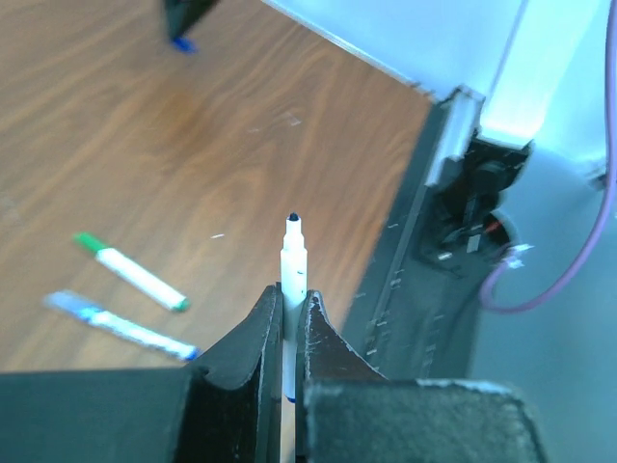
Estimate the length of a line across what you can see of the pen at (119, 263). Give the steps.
True size ≈ 12.5 cm
Edges: (76, 235), (185, 308)
Size in the image = √((185 - 76)² + (308 - 235)²) = 131 px
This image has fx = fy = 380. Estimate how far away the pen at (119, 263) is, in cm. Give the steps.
Depth = focal length · true size / size in the image = 380 · 12.5 / 131 = 36.3 cm
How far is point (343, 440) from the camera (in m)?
0.031
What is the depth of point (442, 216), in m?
0.498
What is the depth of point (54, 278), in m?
0.334
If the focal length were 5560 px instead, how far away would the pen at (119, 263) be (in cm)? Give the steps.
Depth = focal length · true size / size in the image = 5560 · 12.5 / 131 = 530.5 cm
